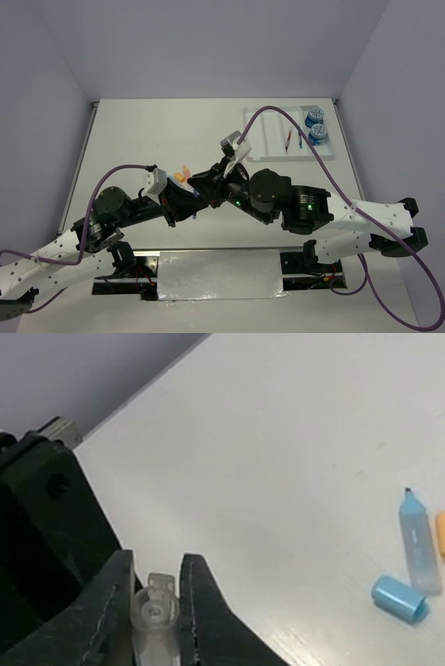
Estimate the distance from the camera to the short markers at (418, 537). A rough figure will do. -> 55 centimeters.
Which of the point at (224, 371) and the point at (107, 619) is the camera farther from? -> The point at (224, 371).
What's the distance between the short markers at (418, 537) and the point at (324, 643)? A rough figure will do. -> 12 centimeters.
